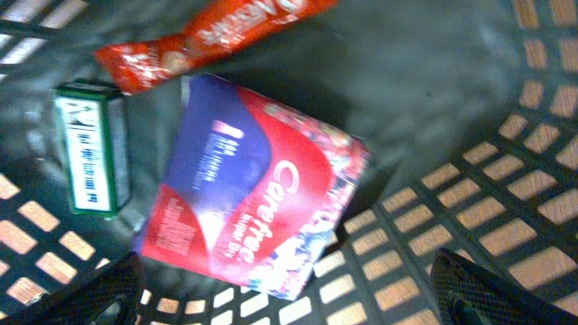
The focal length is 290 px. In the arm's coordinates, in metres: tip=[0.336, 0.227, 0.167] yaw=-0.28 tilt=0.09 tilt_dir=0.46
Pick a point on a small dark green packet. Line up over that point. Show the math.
Small dark green packet: pixel (88, 102)
Where the gripper would land: (278, 160)
Offset right in the image ~ -0.122 m
Offset up in the image ~ 0.030 m
Image right, in the arm's axes = (cos(yaw), sin(yaw)) = (cos(-0.28), sin(-0.28)) = (0.961, -0.276)
Image up, in the arm's axes = (-sin(yaw), cos(yaw)) = (0.276, 0.961)
Move = offset right * image right + offset up * image up = -0.122 * (0.961, -0.276) + 0.030 * (0.276, 0.961) = (-0.109, 0.063) m
Goal = tip + move = (0.336, 0.227) + (-0.109, 0.063) = (0.227, 0.290) m
Distance to move = sqrt((-0.109)**2 + 0.063**2) = 0.126 m
Lined up already (within 0.02 m)? 0.126 >= 0.02, so no
